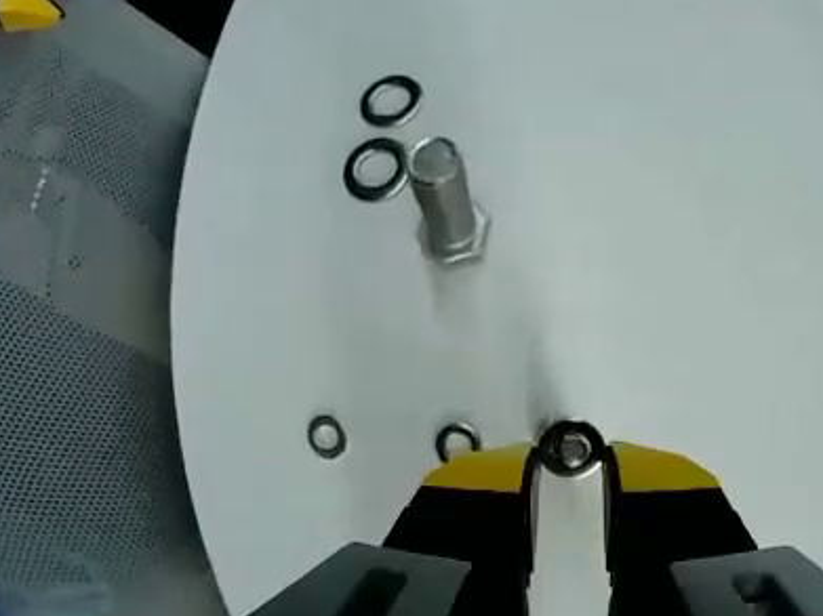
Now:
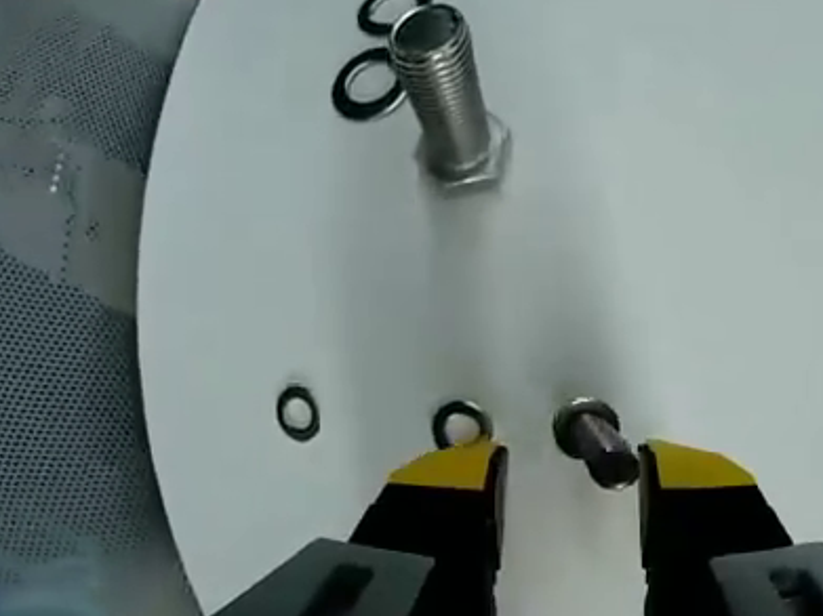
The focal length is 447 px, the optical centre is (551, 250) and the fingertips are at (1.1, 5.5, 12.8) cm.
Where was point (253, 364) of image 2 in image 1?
[283, 395]
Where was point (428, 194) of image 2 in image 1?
[426, 267]
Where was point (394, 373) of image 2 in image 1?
[401, 403]
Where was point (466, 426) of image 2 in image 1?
[462, 443]
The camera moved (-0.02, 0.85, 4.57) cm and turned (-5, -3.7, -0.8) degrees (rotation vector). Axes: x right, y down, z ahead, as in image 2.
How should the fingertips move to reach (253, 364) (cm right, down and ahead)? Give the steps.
Same point in image 1: (283, 395)
Lens distortion: large, but it mostly cancels out here
Corrected for the turn = (283, 395) rotated by (5, 3.7, 0.8) degrees = (325, 345)
Disparity in x = 325 - 253 = 72 px
Pixels from centre = 325 - 551 = -226 px
Depth = (focal length * move right - pixels from centre * move ahead) / disparity = (447 * (-0.02) - (-226) * 4.57) / 72 = (-8.94 - (-1032.82)) / 72 = 1023.88 / 72 = 14.2 cm
Right of the camera ~ -11.7 cm
Down from the camera ~ 4.5 cm
Offset = (right, down, depth) - fingertips = (-11.7, 4.5, 14.2) - (1.1, 5.5, 12.8) = (-12.8, -1.0, 1.4) cm
Would the fingertips close on that exact spot? no
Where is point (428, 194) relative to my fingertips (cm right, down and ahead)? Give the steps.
Same point in image 1: (426, 267)
Lens distortion: too large to triangulate
Depth ~ 15.1 cm
Right of the camera ~ -4.3 cm
Down from the camera ~ -2.0 cm
Offset = (right, down, depth) - fingertips = (-4.3, -2.0, 15.1) - (1.1, 5.5, 12.8) = (-5.4, -7.5, 2.3) cm
Would the fingertips close on that exact spot? no
